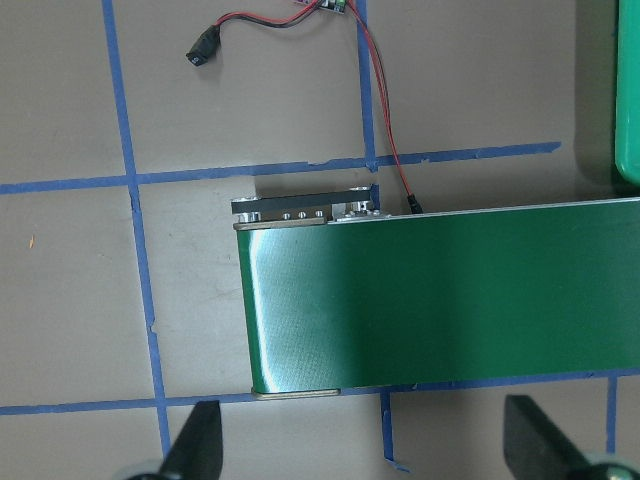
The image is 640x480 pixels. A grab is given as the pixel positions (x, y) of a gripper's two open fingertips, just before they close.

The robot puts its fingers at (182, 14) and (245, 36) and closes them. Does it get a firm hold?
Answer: No

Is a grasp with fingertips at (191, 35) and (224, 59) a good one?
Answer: Yes

